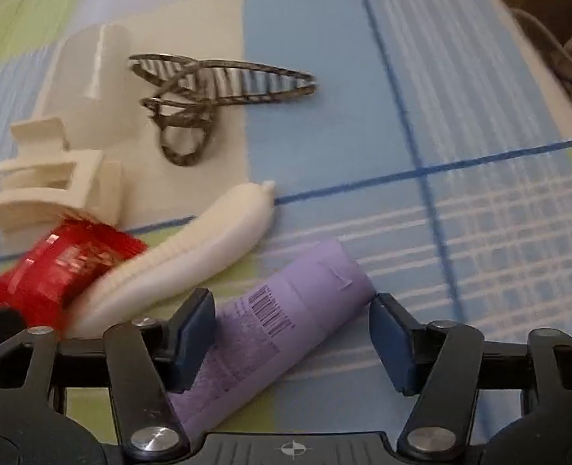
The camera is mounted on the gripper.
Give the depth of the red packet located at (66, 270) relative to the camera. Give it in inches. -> About 7.4 in from the camera.
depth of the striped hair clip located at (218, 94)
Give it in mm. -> 238 mm from the camera.
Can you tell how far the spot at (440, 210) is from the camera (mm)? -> About 193 mm.
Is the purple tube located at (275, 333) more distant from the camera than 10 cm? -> yes
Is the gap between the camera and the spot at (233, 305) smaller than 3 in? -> no
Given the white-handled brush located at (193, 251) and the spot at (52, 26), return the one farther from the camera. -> The spot at (52, 26) is deeper.
